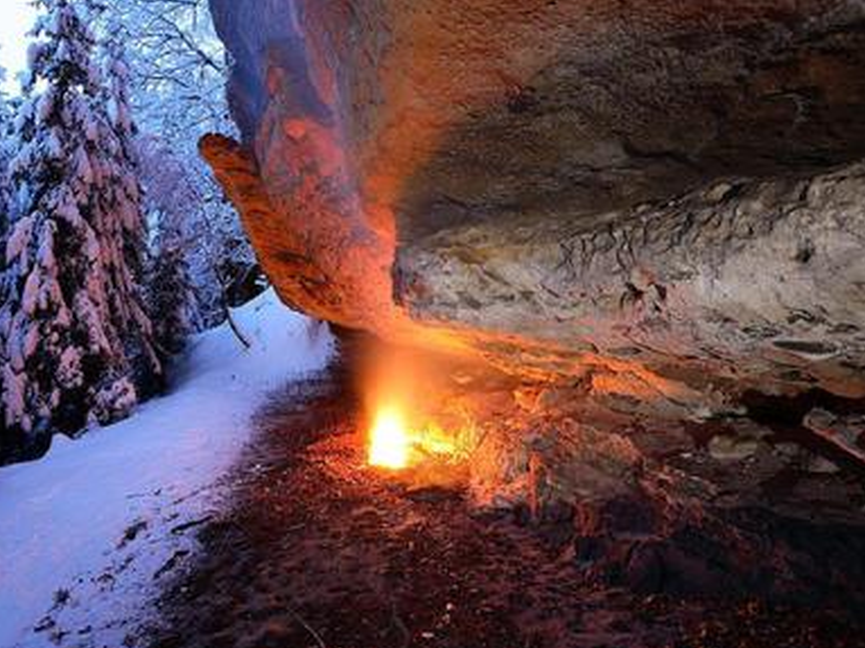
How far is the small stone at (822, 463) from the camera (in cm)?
384.6
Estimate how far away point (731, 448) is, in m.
4.307
